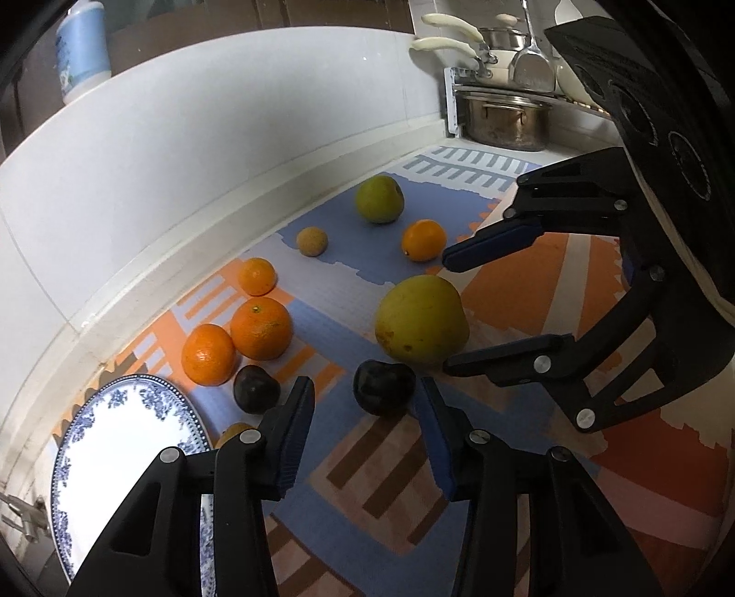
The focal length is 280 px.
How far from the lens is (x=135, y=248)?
0.676ft

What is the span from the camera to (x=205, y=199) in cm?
24.7

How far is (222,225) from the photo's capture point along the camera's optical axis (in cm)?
26.3

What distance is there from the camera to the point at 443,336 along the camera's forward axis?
12.8 centimetres

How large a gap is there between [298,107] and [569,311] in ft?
1.164

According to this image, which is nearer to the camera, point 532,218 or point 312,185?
point 532,218

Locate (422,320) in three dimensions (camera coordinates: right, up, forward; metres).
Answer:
(0.027, -0.004, 0.127)

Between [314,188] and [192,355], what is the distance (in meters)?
0.268

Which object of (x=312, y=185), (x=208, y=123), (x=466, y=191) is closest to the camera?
(x=208, y=123)

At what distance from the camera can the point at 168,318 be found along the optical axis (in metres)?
0.218

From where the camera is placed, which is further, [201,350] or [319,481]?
[201,350]

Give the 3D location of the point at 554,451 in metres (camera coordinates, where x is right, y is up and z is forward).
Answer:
(0.056, -0.041, 0.062)

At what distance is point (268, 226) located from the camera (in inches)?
12.11

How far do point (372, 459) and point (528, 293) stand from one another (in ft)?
0.498

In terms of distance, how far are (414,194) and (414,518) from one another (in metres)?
0.316

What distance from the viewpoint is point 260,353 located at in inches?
6.28

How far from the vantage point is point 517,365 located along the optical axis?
98mm

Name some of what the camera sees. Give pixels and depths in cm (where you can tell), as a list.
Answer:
- dark plum [384,387]: 12.6 cm
- mat [528,285]: 18.3 cm
- empty plate [124,450]
- small brown fruit [311,241]: 23.6 cm
- green apple [379,199]: 24.2 cm
